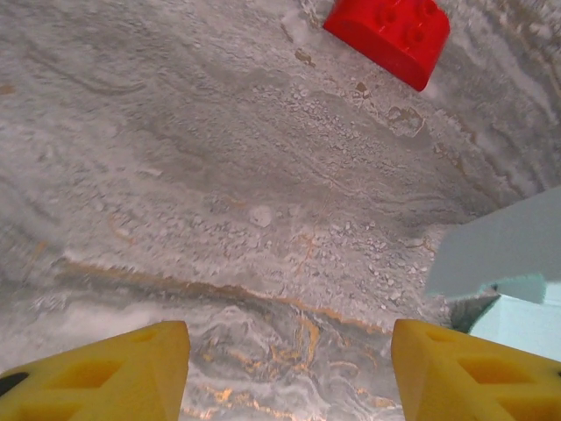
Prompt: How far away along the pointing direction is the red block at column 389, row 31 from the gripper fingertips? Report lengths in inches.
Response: 5

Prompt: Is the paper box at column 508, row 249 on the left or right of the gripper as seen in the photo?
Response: right

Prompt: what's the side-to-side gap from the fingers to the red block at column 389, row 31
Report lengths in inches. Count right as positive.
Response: +2

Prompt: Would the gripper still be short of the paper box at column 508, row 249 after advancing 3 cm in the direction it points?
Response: Yep

